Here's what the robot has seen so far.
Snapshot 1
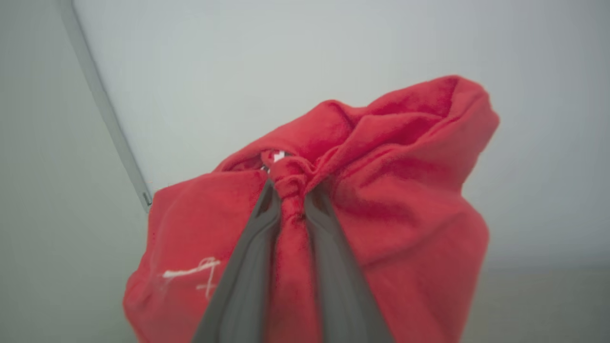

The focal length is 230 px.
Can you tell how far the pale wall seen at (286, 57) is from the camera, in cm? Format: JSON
{"estimate_cm": 43.2}
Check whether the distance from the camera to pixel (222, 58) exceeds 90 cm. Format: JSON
{"estimate": false}
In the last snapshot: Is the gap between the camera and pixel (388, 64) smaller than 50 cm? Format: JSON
{"estimate": true}
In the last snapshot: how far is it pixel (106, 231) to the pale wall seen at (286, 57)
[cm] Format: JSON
{"estimate_cm": 49.8}
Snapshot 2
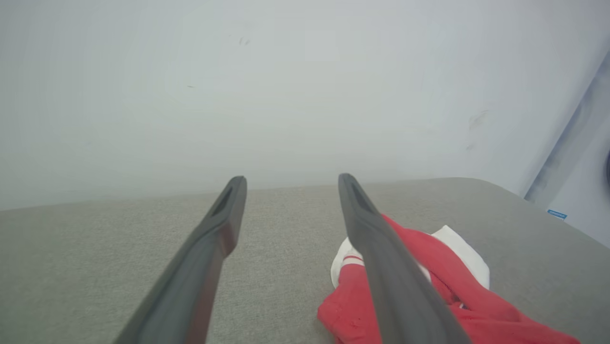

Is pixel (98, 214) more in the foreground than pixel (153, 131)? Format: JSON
{"estimate": true}
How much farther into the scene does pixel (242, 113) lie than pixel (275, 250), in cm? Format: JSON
{"estimate_cm": 22.4}
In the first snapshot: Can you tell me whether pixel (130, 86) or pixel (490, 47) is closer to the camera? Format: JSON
{"estimate": "pixel (490, 47)"}
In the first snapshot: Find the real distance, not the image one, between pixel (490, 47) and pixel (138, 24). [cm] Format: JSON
{"estimate_cm": 64.9}
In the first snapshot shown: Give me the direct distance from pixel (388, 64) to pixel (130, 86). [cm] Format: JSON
{"estimate_cm": 53.4}
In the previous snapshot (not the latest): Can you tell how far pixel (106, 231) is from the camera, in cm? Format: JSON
{"estimate_cm": 46.0}
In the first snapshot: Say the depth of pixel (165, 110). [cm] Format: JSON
{"estimate_cm": 50.9}
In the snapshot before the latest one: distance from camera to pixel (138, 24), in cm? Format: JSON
{"estimate_cm": 45.0}
